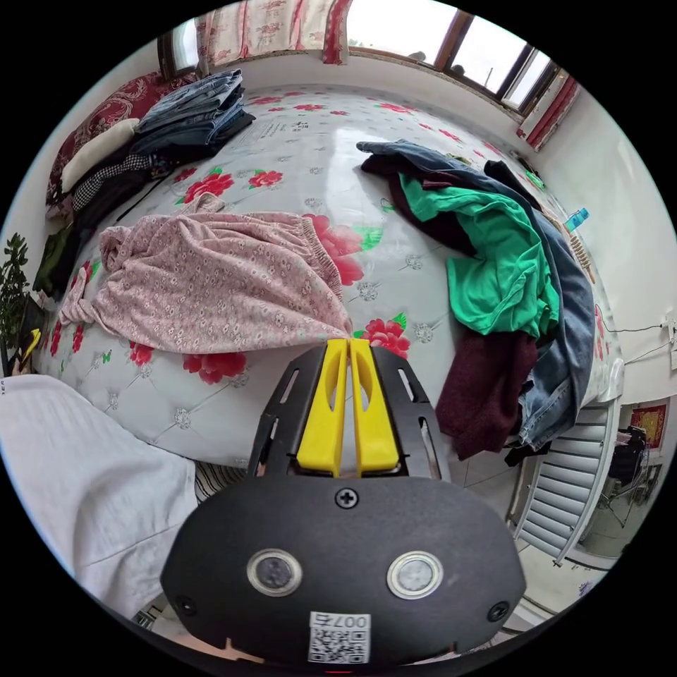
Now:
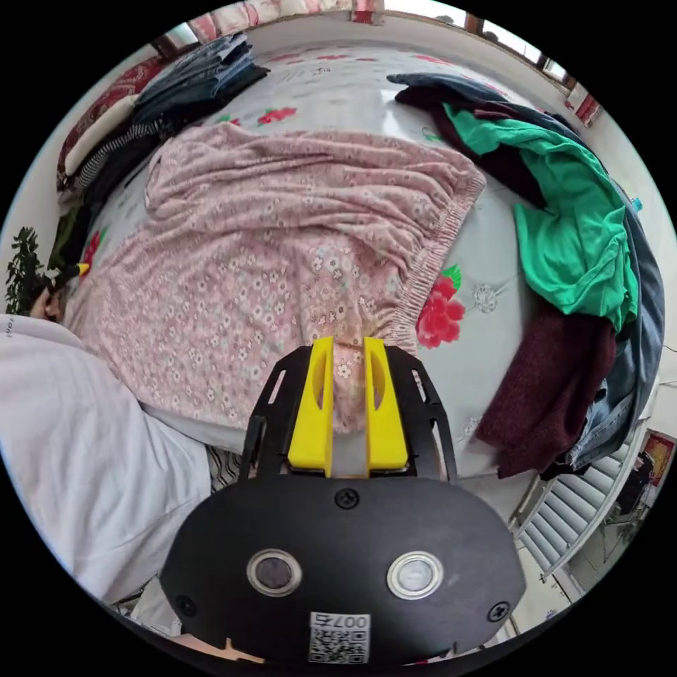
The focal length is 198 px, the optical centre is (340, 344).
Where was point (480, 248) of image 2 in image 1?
[420, 300]
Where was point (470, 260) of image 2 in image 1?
[413, 309]
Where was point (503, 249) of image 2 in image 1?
[437, 299]
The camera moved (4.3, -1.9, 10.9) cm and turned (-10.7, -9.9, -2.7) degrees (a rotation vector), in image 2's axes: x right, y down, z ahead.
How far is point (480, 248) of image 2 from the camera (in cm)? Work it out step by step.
Match in image 1: (420, 300)
Lens distortion: too large to triangulate
Estimated depth ≈ 17.9 cm
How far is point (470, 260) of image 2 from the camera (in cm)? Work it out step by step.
Match in image 1: (413, 309)
Lens distortion: too large to triangulate
Estimated depth ≈ 18.1 cm
